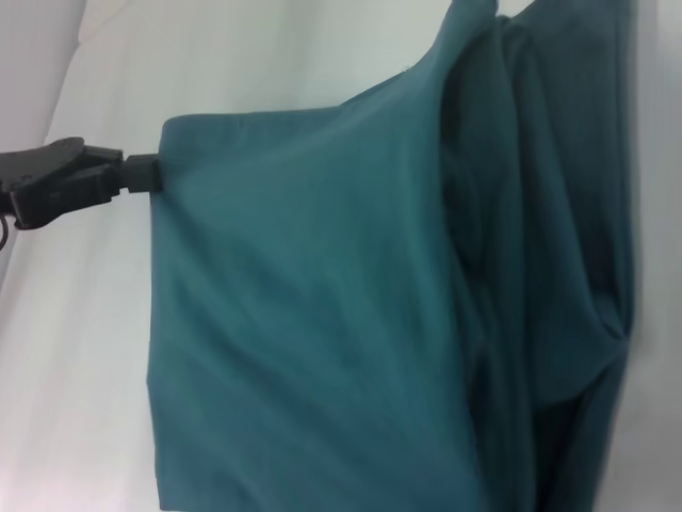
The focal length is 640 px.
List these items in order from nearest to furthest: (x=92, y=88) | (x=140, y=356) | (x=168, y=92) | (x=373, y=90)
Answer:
(x=373, y=90) → (x=140, y=356) → (x=168, y=92) → (x=92, y=88)

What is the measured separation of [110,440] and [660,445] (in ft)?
1.297

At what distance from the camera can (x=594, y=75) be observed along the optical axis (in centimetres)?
25.4

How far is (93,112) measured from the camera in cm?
74.9

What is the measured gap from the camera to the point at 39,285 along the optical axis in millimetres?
727

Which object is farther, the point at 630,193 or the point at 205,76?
the point at 205,76

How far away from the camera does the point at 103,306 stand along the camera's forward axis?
0.564 metres

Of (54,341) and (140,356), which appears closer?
(140,356)

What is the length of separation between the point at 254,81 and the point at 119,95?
28.7 centimetres

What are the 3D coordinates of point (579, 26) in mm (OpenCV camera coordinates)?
(94, -94, 264)

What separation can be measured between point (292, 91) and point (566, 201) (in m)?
0.228

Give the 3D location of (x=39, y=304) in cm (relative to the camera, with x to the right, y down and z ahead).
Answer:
(-33.3, 4.9, 70.8)

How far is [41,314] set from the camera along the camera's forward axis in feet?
2.280

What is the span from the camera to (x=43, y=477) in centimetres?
56.1

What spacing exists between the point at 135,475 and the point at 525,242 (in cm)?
31.8

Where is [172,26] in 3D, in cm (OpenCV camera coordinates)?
(-16.7, -22.3, 62.2)

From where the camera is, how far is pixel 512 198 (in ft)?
0.847

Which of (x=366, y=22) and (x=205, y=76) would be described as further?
(x=205, y=76)

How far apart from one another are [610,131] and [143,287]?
1.238 feet

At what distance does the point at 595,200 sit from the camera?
0.241 meters

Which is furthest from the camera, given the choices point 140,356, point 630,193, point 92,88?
point 92,88

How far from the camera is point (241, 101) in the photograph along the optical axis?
1.541 ft

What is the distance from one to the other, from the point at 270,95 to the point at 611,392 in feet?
0.996
